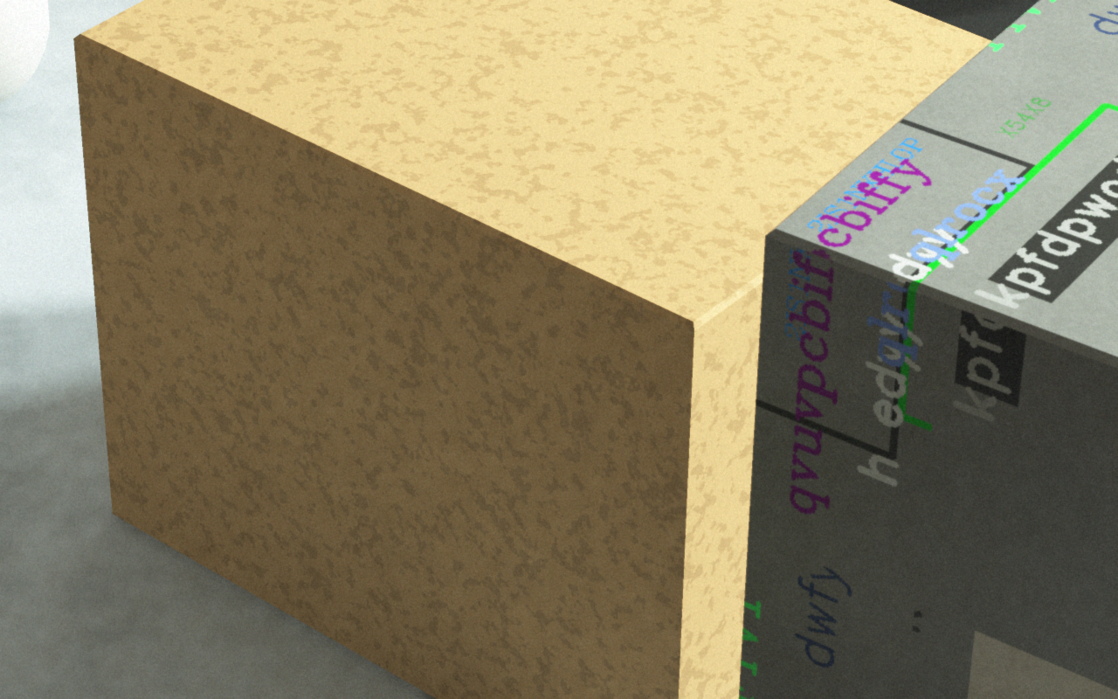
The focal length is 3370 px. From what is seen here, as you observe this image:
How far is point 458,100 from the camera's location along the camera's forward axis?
0.525 metres

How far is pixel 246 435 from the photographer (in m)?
0.559

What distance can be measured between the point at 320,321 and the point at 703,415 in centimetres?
7.5

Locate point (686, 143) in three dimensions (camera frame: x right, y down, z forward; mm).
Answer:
(20, -31, 515)

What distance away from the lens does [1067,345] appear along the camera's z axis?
1.138 feet

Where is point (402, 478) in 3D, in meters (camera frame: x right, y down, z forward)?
(-0.025, 0.020, 0.536)

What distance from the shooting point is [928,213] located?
36.6 cm

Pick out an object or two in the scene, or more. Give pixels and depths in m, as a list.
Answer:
- box (467, 307): 0.507 m

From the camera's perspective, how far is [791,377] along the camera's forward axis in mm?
371

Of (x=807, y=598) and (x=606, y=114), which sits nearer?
(x=807, y=598)

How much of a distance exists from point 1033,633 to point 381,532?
0.195m

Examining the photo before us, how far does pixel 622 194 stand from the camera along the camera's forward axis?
19.82 inches

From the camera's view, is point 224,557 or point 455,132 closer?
point 455,132

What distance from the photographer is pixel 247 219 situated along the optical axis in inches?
20.95

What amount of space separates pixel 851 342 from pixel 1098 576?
0.036m

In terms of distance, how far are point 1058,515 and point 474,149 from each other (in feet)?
0.574

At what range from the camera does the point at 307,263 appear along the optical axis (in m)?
0.527

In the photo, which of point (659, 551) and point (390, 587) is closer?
point (659, 551)
